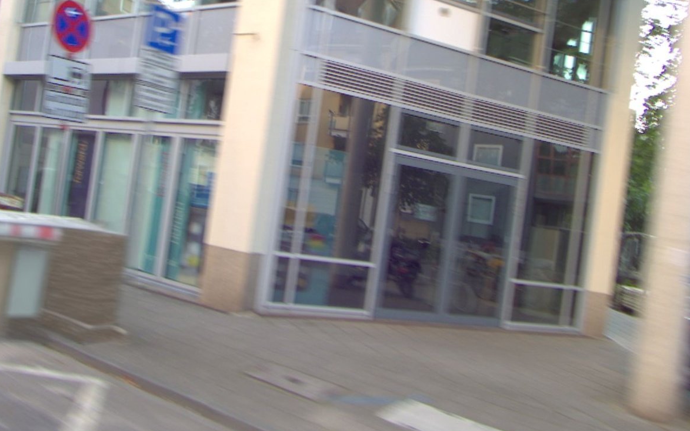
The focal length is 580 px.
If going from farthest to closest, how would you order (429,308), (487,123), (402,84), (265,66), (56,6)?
1. (429,308)
2. (487,123)
3. (402,84)
4. (265,66)
5. (56,6)

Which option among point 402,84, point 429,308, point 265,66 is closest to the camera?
point 265,66

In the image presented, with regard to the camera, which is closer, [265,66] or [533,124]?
[265,66]

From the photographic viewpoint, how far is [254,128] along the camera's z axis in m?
7.42

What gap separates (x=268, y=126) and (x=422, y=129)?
4.26m

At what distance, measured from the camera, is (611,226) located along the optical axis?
10385 mm

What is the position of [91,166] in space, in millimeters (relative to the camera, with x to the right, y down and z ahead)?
(-4372, -807, 9572)

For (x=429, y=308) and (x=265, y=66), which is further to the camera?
(x=429, y=308)

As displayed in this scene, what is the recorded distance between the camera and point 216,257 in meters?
7.58

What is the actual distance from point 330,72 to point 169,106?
2.88 meters

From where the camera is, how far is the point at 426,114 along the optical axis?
897 centimetres

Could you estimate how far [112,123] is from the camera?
911 centimetres

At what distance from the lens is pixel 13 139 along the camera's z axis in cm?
1051

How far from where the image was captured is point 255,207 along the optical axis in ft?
24.1

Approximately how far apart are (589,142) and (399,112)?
12.2 feet

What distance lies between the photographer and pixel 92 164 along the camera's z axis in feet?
31.4

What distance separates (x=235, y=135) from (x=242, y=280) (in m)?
1.84

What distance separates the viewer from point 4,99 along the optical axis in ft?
34.4

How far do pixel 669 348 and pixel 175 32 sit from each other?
553 centimetres

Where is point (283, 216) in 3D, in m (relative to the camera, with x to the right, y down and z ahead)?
(-0.84, 0.01, 7.75)

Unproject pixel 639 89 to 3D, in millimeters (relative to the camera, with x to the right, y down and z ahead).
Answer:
(4902, -2066, 10322)

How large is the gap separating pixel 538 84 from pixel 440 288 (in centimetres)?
365
